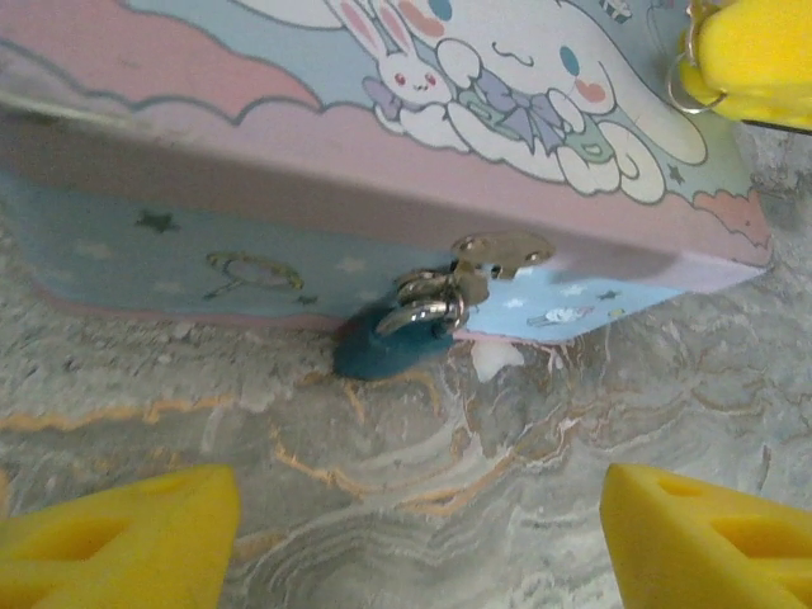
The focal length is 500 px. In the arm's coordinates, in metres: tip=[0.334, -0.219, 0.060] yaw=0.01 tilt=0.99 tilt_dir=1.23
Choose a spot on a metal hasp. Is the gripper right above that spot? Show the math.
Metal hasp: at (501, 250)
Going straight down, the gripper lands at: (340, 506)
Error right in the image: about 0.005 m
Error up in the image: about 0.042 m
Image right, in the arm's axes = (cos(yaw), sin(yaw)) = (cos(0.01), sin(0.01)) = (1.000, 0.010)
Image up, in the arm's axes = (-sin(yaw), cos(yaw)) = (-0.010, 1.000)
Move = error right * image right + error up * image up = 0.005 * (1.000, 0.010) + 0.042 * (-0.010, 1.000) = (0.005, 0.042) m
New position = tip + move = (0.334, -0.219) + (0.005, 0.042) = (0.339, -0.177) m
Length of the move = sqrt(0.005^2 + 0.042^2) = 0.042 m
Lined up (within 0.02 m)? 0.042 >= 0.02, so no
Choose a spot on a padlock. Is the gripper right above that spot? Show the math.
Padlock: at (387, 349)
Going straight down, the gripper lands at: (340, 506)
Error right in the image: about 0.000 m
Error up in the image: about 0.035 m
Image right, in the arm's axes = (cos(yaw), sin(yaw)) = (cos(0.01), sin(0.01)) = (1.000, 0.010)
Image up, in the arm's axes = (-sin(yaw), cos(yaw)) = (-0.010, 1.000)
Move = error right * image right + error up * image up = 0.000 * (1.000, 0.010) + 0.035 * (-0.010, 1.000) = (0.000, 0.035) m
New position = tip + move = (0.334, -0.219) + (0.000, 0.035) = (0.334, -0.184) m
Length of the move = sqrt(0.000^2 + 0.035^2) = 0.035 m
Lined up (within 0.02 m)? 0.035 >= 0.02, so no
